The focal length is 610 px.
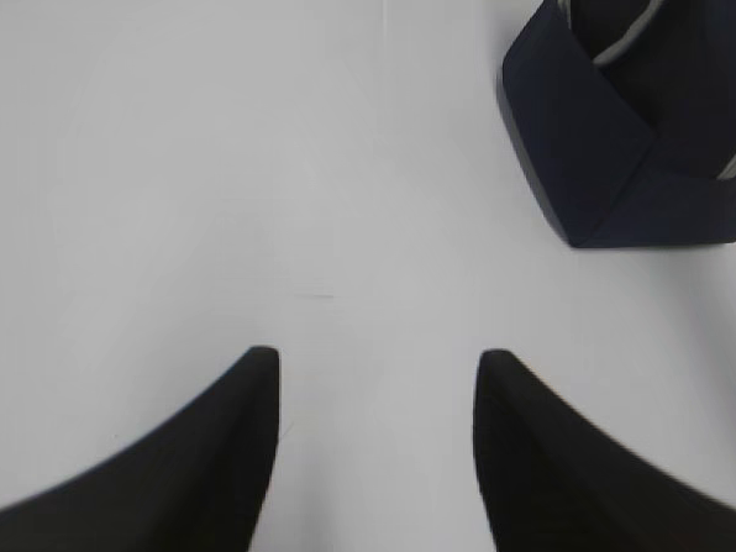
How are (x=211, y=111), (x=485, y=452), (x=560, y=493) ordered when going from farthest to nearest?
(x=211, y=111)
(x=485, y=452)
(x=560, y=493)

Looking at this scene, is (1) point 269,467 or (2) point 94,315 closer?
(1) point 269,467

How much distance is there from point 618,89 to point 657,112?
0.043m

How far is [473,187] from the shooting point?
502mm

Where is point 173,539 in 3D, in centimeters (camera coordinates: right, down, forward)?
(-1.9, 2.5, 6.0)

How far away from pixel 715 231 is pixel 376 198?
0.859ft

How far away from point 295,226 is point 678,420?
0.955 ft

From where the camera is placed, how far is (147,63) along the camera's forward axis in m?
0.561

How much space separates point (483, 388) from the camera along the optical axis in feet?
0.369

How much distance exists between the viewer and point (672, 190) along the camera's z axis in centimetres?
42.5

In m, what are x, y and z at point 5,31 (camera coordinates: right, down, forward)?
(-0.336, -0.227, 0.564)

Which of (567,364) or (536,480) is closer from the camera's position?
(536,480)

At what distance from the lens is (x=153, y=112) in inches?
20.58

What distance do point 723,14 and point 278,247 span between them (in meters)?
0.316

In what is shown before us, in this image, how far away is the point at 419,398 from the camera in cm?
38.3

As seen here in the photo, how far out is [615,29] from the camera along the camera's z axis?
0.428 meters

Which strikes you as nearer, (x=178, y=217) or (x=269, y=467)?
(x=269, y=467)

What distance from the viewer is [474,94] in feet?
1.897

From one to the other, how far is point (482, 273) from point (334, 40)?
0.315 metres

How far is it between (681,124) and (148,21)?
1.615 feet

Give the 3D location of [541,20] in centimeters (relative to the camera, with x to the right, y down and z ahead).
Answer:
(14.8, -21.9, 51.6)

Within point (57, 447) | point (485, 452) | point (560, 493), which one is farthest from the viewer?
point (57, 447)

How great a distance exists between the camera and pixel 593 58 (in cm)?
44.9
